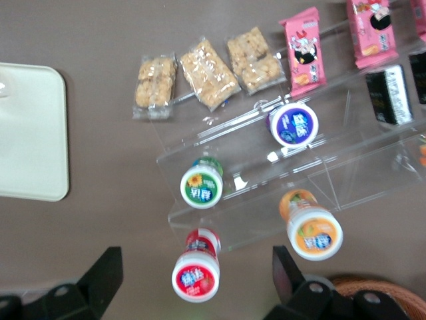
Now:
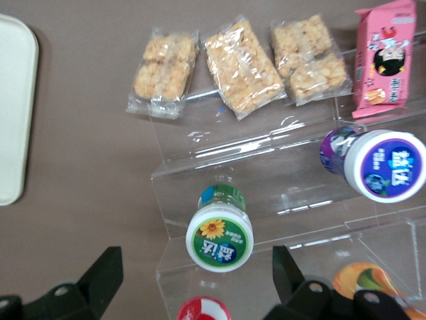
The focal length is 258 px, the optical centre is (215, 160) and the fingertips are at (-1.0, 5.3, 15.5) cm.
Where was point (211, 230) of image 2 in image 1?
[194, 181]
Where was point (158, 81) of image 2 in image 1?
[151, 93]
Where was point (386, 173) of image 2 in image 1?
[292, 129]
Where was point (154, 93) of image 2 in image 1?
[149, 102]
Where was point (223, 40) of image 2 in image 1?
[192, 56]
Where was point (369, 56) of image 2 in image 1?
[292, 52]
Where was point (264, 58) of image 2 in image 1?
[222, 65]
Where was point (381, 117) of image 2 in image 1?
[309, 92]
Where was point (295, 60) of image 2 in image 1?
[244, 62]
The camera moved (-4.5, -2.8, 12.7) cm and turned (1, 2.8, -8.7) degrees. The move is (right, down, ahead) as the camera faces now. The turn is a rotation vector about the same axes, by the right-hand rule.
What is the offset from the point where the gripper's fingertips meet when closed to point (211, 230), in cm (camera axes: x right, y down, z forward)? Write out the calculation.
Match in image 1: (194, 181)
Lens distortion: small
Without the rotation = (194, 181) rotated by (-1, -2.8, 8.7) degrees = (178, 181)
Parallax in y = 181 - 230 = -49 px
Pixels from centre = 181 - 160 = 21 px
Depth = (focal length × move down - pixels from centre × move ahead) / parallax = (258 × (-2.8) - 21 × 12.7) / (-49) = (-722.4 - 266.7) / (-49) = -989.1 / (-49) = 20.2 cm
Right of the camera = (x - centre x) × depth / focal length = (211 - 215) × 20.2 / 258 = -0.3 cm
Down from the camera = (y - centre y) × depth / focal length = (230 - 160) × 20.2 / 258 = 5.5 cm
From the fingertips = (right, down, depth) - fingertips = (-0.3, 5.5, 20.2) - (-1.0, 5.3, 15.5) = (0.7, 0.2, 4.7) cm
Between the fingers? no
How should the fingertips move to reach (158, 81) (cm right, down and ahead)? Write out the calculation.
Match in image 1: (151, 93)
Lens distortion: small
Without the rotation = (151, 93) rotated by (-1, -2.8, 8.7) degrees = (149, 87)
Parallax in x = 149 - 158 = -9 px, too small to triangulate
Depth by eye ≈ 30.9 cm
Right of the camera ≈ -6.9 cm
Down from the camera ≈ -9.6 cm
From the fingertips = (right, down, depth) - fingertips = (-6.9, -9.6, 30.9) - (-1.0, 5.3, 15.5) = (-5.9, -14.9, 15.4) cm
Between the fingers? no
